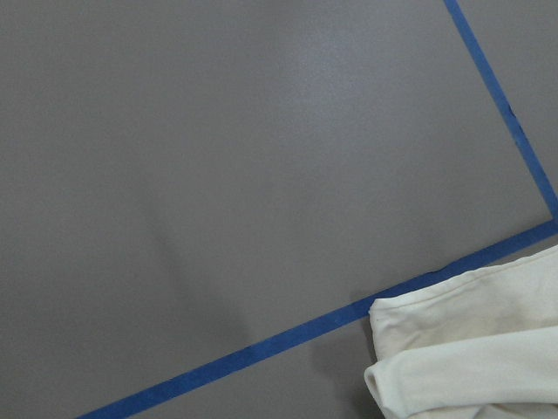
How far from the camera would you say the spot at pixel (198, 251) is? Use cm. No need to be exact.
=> About 24 cm
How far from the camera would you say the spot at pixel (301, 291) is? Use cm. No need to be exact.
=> About 24 cm
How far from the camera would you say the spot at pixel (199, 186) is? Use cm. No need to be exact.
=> About 24 cm
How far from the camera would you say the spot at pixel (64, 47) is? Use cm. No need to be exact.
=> About 25 cm
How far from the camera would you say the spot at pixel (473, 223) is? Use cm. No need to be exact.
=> About 26 cm
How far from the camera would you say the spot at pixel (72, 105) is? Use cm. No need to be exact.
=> About 24 cm
